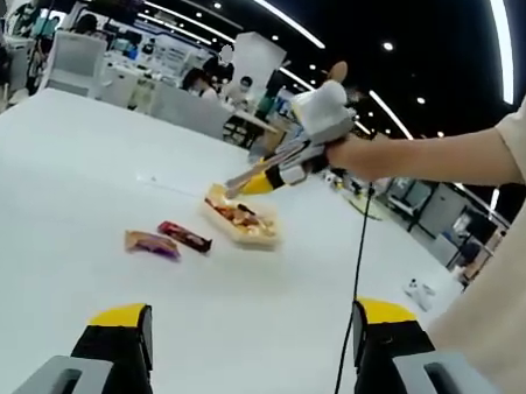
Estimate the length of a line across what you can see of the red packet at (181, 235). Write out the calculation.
Real span ≈ 9.5 cm
Opposite edges: (159, 225), (210, 248)
Apparent span = √((210 − 159)² + (248 − 225)²) = 56 px
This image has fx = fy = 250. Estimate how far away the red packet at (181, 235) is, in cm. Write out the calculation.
Distance = focal length × real span / apparent span = 250 × 9.5 / 56 = 42.4 cm
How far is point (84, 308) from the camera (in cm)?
20.7
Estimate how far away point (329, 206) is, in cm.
108.6
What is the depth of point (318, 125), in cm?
31.0
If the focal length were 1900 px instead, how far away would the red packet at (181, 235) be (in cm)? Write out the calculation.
Distance = focal length × real span / apparent span = 1900 × 9.5 / 56 = 322.3 cm
